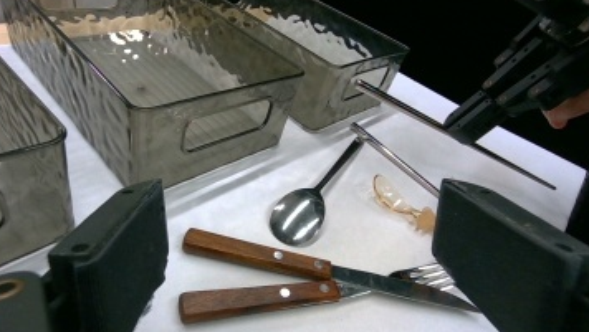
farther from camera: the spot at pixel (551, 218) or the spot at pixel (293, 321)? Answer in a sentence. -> The farther one is the spot at pixel (551, 218).
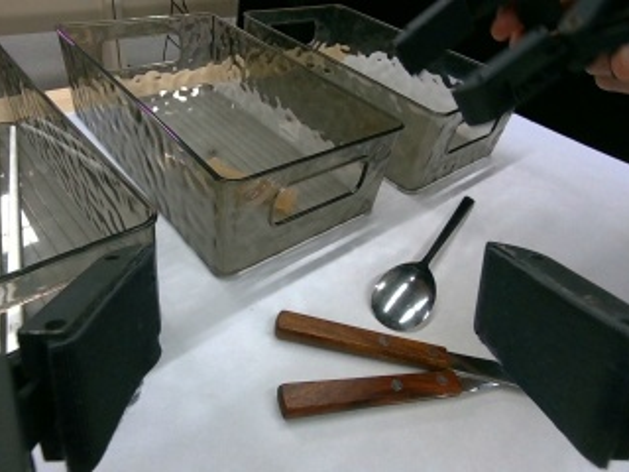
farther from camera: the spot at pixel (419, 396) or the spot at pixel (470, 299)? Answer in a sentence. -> The farther one is the spot at pixel (470, 299).
